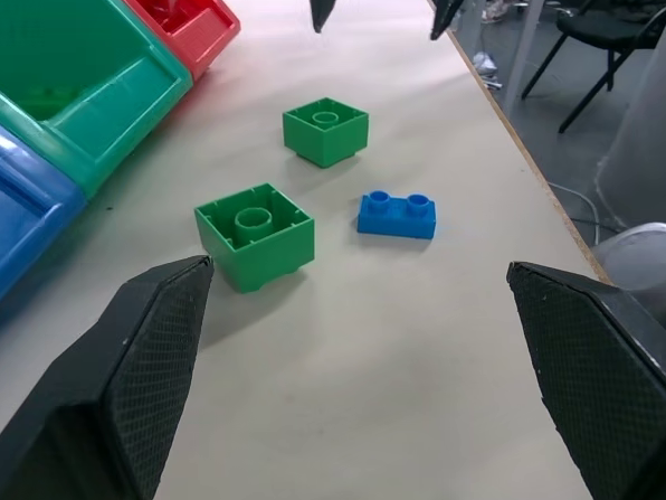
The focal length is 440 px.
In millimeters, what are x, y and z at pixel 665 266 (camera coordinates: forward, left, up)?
(336, -256, -13)

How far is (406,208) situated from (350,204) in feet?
0.10

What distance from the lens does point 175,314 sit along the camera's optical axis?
79 millimetres

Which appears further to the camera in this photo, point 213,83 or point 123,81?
point 213,83

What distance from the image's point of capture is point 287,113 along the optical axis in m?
0.23

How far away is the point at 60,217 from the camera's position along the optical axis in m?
0.15

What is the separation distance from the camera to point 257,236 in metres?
0.16

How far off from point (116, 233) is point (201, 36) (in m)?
0.16

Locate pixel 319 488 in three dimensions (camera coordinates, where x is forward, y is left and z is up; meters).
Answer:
(0.109, 0.003, -0.059)

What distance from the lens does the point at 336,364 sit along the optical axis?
138 millimetres

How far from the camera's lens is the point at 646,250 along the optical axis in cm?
35.5

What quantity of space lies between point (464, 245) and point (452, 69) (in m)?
0.22

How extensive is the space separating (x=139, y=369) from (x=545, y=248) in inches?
6.51

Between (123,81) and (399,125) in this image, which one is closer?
(123,81)

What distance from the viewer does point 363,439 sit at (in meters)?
0.12

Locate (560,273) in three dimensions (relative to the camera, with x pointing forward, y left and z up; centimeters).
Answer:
(9.1, -4.7, -0.5)

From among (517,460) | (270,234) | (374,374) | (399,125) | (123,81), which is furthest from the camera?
(399,125)

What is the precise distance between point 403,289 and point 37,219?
5.02 inches

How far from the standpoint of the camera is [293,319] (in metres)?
0.15

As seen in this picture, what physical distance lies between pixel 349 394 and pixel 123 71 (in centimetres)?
18.7

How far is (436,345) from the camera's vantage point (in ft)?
0.47

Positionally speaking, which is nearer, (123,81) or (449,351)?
(449,351)

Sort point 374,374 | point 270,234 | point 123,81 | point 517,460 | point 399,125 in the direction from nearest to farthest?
point 517,460 → point 374,374 → point 270,234 → point 123,81 → point 399,125
